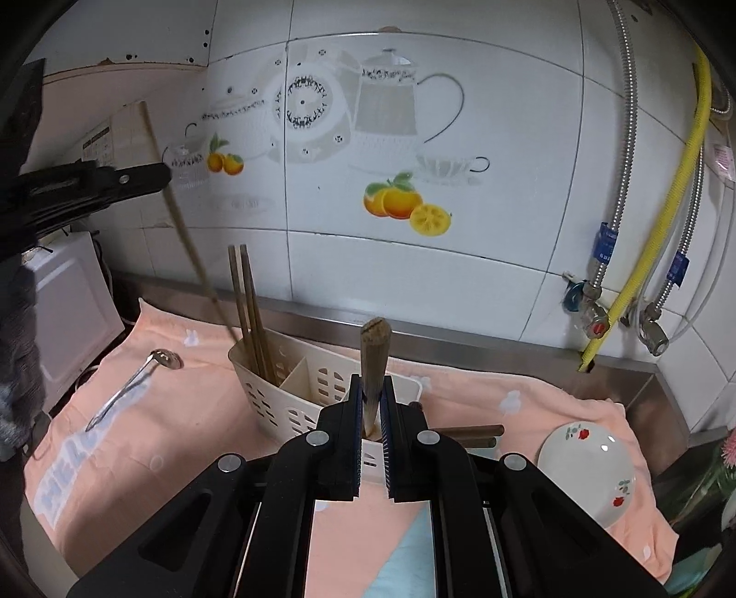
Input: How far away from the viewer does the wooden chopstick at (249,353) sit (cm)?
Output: 29.4 cm
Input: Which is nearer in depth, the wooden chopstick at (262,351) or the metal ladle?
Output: The wooden chopstick
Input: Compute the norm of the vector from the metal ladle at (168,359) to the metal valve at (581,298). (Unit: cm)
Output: 63.0 cm
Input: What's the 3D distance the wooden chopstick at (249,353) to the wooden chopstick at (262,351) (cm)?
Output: 1.8 cm
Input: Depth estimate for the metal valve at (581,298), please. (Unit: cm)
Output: 27.6 cm
